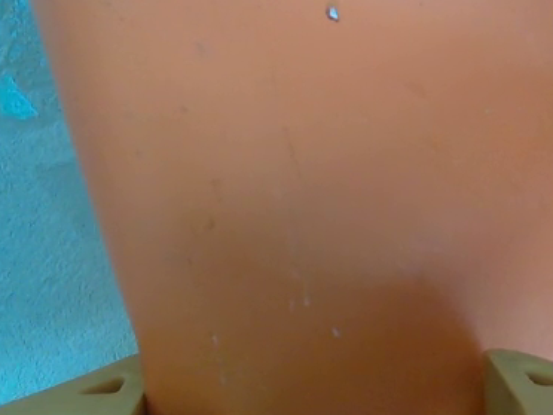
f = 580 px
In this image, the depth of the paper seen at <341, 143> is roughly 7.8 centimeters.
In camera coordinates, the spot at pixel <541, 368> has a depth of 8.2 centimeters.
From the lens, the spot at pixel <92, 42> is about 7.1 centimeters away.
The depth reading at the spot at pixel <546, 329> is 9.1 centimeters.
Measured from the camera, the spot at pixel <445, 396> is 8.5 centimeters away.
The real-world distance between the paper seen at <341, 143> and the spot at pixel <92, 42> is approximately 3.4 centimeters.
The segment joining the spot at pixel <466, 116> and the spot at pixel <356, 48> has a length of 2.0 centimeters.
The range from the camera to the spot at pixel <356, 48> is 7.8 centimeters.
